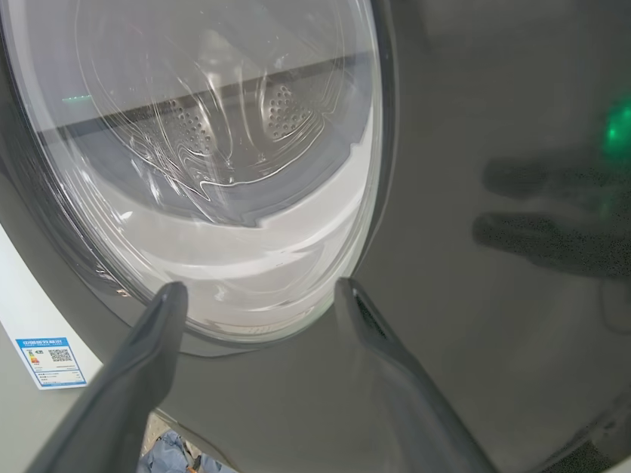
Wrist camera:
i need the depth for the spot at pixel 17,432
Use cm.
The depth is 47.1cm.

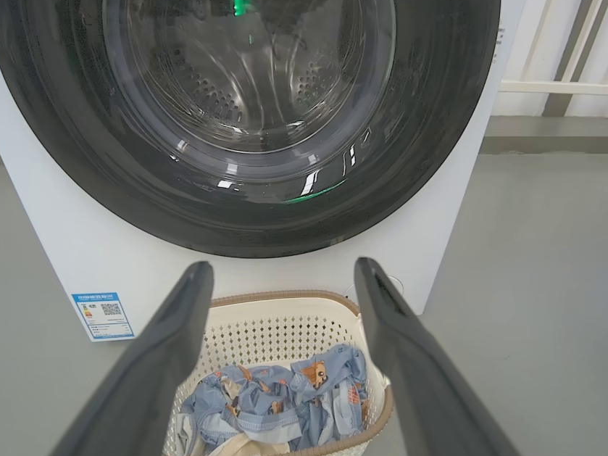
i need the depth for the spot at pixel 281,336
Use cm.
The depth is 57.1cm.

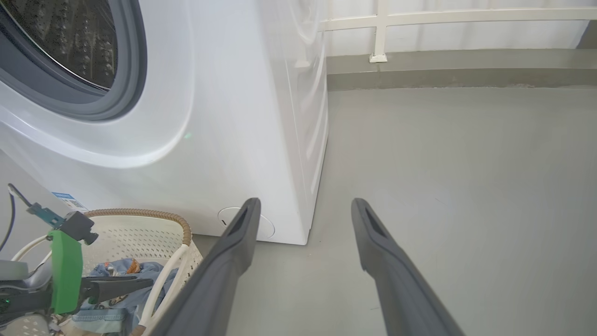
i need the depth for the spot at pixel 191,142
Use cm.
The depth is 29.5cm.

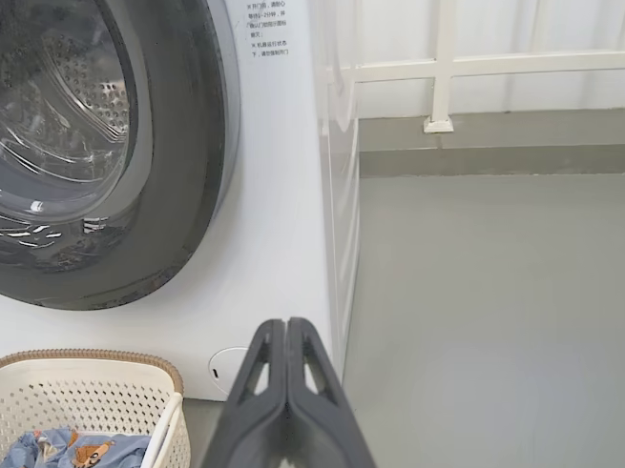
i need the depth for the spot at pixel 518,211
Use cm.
The depth is 99.5cm.

